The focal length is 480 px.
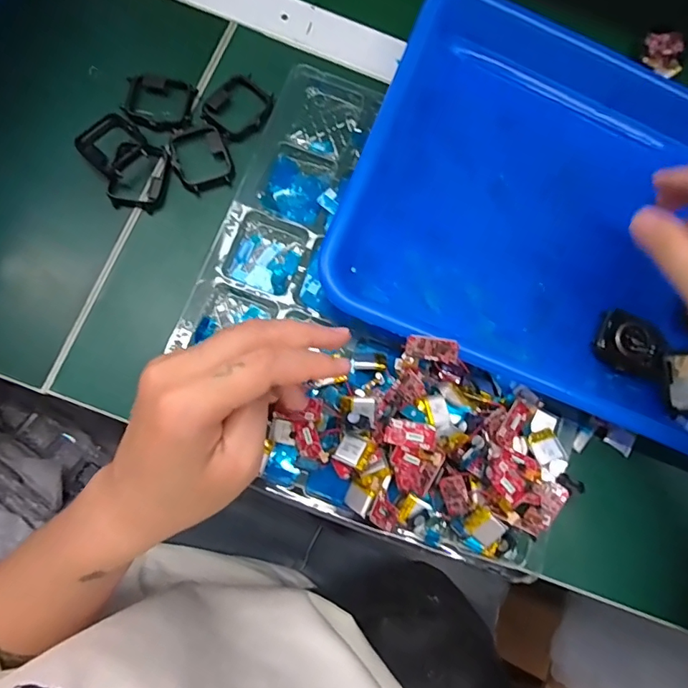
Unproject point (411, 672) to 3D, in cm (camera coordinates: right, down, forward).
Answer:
(5.2, 24.9, 36.2)

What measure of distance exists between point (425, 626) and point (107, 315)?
0.331m

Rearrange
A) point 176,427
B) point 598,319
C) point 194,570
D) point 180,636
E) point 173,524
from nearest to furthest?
point 176,427
point 173,524
point 180,636
point 598,319
point 194,570

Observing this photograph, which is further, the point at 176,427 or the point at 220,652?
the point at 220,652

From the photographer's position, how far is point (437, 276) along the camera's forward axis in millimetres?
304

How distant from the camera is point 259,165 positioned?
0.325 m

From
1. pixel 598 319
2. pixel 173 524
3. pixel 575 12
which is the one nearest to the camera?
pixel 173 524

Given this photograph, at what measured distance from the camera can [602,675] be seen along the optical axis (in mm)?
635

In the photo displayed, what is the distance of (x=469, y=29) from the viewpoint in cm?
33.9

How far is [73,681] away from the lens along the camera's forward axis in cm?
21.7

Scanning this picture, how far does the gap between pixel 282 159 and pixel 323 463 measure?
0.209m

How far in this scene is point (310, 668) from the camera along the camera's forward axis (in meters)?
0.298

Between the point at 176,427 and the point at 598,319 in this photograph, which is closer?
the point at 176,427

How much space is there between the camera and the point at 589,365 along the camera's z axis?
0.308 m

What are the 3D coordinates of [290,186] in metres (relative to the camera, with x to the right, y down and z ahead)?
(-0.036, -0.109, 0.335)

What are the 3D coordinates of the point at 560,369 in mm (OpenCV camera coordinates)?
(140, 16, 308)

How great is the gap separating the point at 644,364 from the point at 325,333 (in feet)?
0.710

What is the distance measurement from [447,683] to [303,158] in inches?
15.86

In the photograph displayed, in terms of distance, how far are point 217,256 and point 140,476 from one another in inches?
5.88

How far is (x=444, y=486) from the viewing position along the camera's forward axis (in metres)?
0.283

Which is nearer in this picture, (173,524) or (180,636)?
(173,524)

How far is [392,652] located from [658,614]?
188mm

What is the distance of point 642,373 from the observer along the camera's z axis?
30.8 cm
